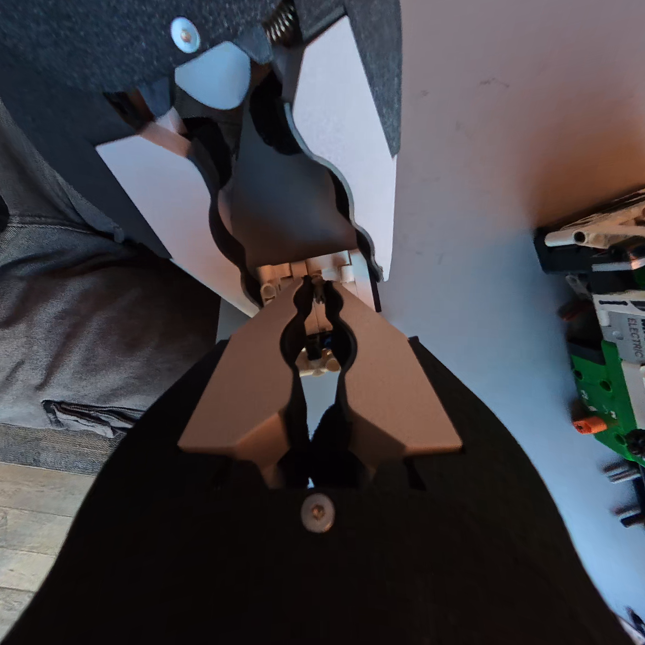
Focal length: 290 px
Q: is the small grey pin at <317, 291> more distant from the lens than pixel <368, 87>
Yes or no?
A: yes
Q: What depth would a depth sensor at the camera report for pixel <504, 389>? No need to be exact.
A: about 172 millimeters
Q: camera to pixel <328, 79> distance pls
No need to be exact.
A: about 79 millimeters
Q: Distance, the small grey pin at <317, 291> to pixel <499, 325>? No need to be exact.
A: about 109 millimeters
Q: How long would a straight line from pixel <361, 42> to pixel <368, 87> be? No need to be exact.
A: about 10 millimeters
Q: Along the viewing direction, how far away is pixel <499, 325>? No need to be exact.
A: about 166 millimeters
Q: Pixel <382, 123>: more than 50 millimeters from the lens or not? Yes or no?
A: yes
Q: How far does pixel <361, 42> lie from the point of view of this shot? No need to be exact.
A: about 75 millimeters
